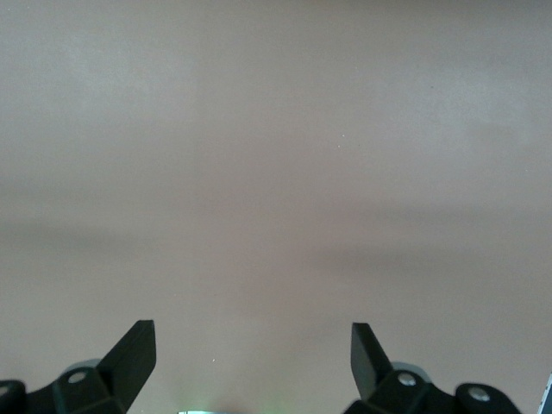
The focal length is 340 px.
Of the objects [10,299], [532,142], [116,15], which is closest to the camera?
[116,15]

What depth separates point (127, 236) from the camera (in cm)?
58.4

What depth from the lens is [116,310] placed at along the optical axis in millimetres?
616

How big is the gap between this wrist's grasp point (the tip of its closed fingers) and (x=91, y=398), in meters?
0.079

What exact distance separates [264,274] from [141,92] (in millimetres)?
369

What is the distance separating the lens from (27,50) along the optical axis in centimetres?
51.0

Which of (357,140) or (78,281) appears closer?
(357,140)

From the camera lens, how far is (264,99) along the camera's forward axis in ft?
1.768

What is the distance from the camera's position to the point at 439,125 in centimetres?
55.3

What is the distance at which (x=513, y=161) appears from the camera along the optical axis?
0.566 meters

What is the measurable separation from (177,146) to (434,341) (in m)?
0.597

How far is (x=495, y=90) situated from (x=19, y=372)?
1.000m

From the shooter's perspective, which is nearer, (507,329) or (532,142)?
(532,142)

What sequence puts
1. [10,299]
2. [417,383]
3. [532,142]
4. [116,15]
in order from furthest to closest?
[10,299] → [532,142] → [116,15] → [417,383]

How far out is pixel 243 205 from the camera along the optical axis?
57.9 centimetres

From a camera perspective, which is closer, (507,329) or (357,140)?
(357,140)

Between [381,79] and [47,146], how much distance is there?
0.556m

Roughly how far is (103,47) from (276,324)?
55.3 centimetres

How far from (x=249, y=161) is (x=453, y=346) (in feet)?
1.723

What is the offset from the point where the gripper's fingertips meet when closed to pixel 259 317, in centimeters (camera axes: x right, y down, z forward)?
(-2.5, 14.6, 46.2)

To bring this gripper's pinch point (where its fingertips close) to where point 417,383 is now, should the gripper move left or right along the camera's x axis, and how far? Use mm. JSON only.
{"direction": "right", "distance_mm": 53}

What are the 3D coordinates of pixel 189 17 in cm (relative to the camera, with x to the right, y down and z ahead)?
(-13.6, -29.2, 50.6)

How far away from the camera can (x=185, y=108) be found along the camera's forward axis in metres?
0.539

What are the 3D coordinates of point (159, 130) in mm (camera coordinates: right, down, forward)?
(-194, -127, 546)

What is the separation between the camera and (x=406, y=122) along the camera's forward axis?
21.71 inches

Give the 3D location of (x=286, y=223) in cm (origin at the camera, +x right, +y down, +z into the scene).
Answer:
(1.5, 2.7, 58.7)

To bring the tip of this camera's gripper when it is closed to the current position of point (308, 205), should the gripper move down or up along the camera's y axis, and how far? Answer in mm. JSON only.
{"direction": "up", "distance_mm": 64}
